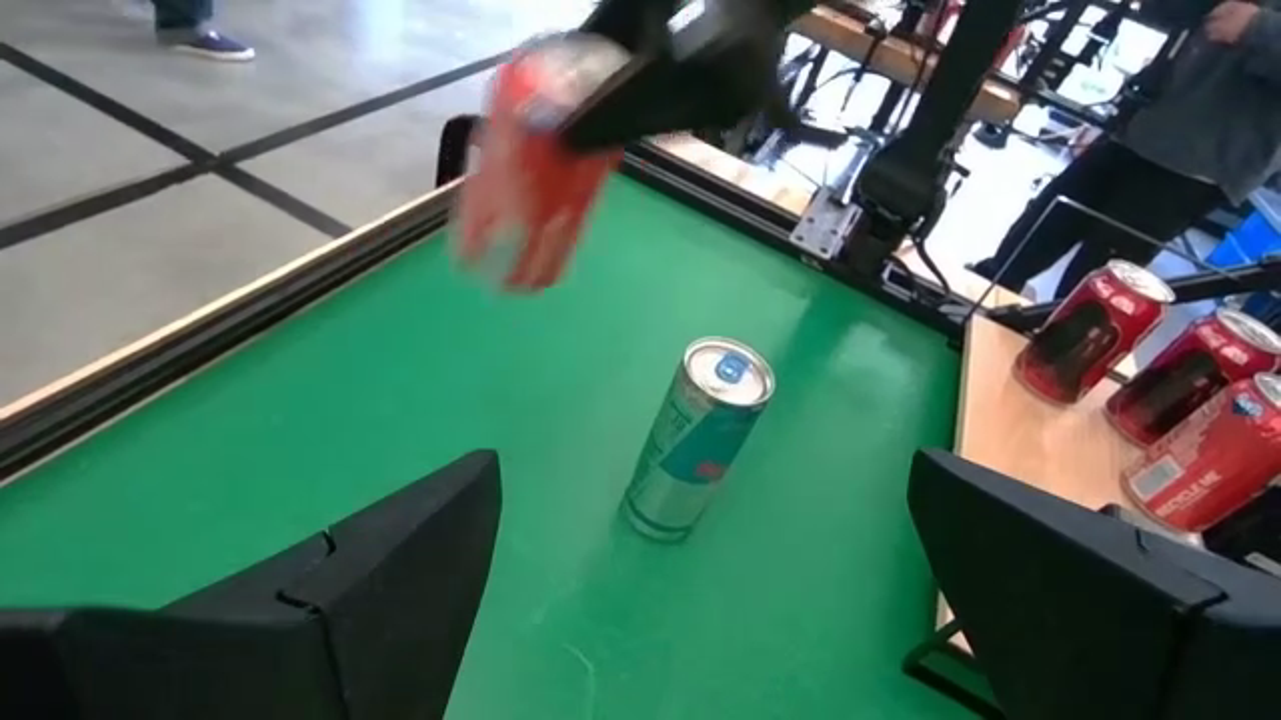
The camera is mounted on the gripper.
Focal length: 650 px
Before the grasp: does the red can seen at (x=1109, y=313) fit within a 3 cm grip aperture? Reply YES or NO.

NO

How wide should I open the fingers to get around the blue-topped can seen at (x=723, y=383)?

Somewhere near 4.8 cm.

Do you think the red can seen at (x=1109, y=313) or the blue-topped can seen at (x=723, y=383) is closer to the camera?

Should be the blue-topped can.

